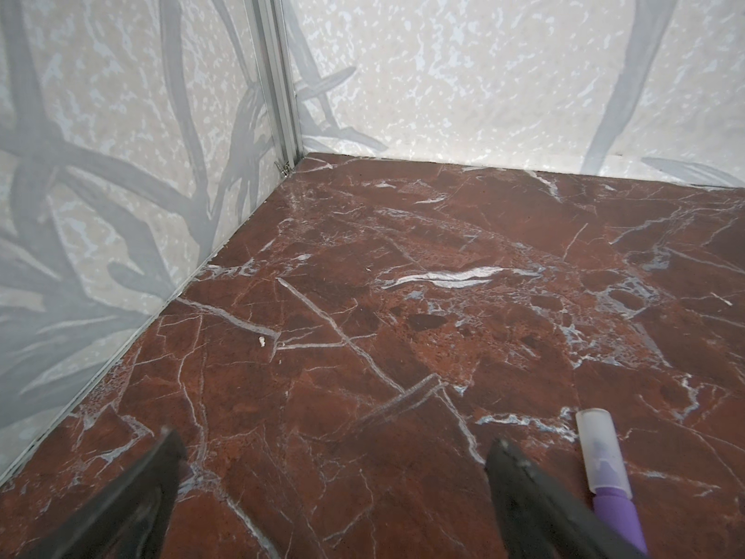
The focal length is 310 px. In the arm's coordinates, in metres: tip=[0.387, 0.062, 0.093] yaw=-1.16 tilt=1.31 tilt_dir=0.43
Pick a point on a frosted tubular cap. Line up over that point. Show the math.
Frosted tubular cap: at (605, 468)
Going straight down, the gripper lands at: (348, 528)
Offset right in the picture ≈ 0.122 m
Offset up in the picture ≈ 0.015 m
Picture right, in the arm's axes = (cos(yaw), sin(yaw)) = (cos(-1.16), sin(-1.16)) = (0.399, -0.917)
Picture up, in the arm's axes = (-sin(yaw), cos(yaw)) = (0.917, 0.399)
Move = offset right × picture right + offset up × picture up = 0.122 × (0.399, -0.917) + 0.015 × (0.917, 0.399) = (0.062, -0.106) m
Target = tip + move = (0.387, 0.062) + (0.062, -0.106) = (0.449, -0.044) m
Length of the move = √(0.062² + (-0.106)²) = 0.123 m
Lined up before the move (within 0.02 m)? 0.123 ≥ 0.02, so no
